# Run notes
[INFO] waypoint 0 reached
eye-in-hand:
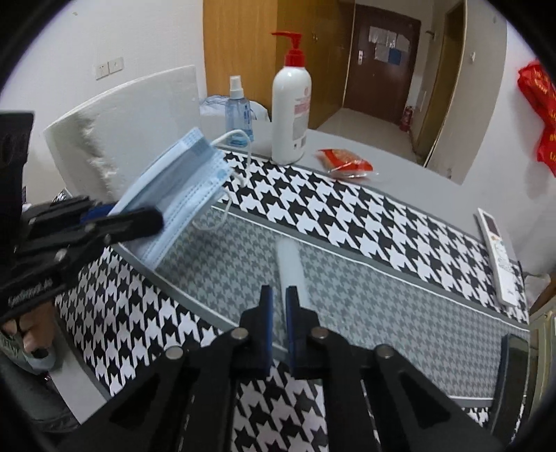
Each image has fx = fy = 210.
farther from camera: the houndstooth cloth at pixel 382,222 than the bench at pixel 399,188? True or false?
false
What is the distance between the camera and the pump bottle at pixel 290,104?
~23.4 centimetres
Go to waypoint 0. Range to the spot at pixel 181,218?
~12.7 centimetres
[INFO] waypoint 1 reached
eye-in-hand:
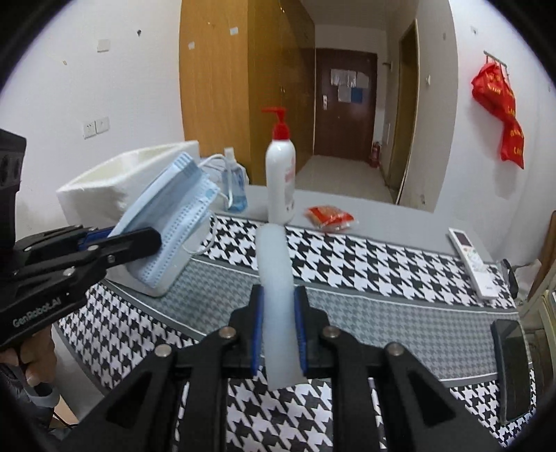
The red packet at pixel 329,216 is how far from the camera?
~36.2 centimetres
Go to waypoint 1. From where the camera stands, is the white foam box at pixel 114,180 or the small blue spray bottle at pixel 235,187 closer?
the white foam box
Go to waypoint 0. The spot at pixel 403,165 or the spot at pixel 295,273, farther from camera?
the spot at pixel 403,165
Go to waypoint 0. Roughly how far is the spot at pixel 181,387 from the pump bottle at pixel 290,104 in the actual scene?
~28.9 centimetres
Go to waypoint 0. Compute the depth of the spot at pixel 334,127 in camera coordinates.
~235.0 centimetres
